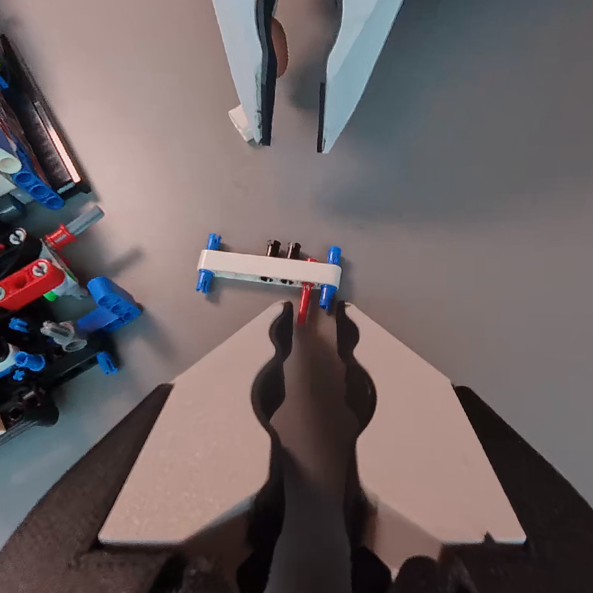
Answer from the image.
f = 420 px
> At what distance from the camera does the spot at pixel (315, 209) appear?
17.5 centimetres.
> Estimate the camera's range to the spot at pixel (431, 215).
16.7 centimetres.
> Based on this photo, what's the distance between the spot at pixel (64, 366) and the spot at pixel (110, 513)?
10.2 centimetres.
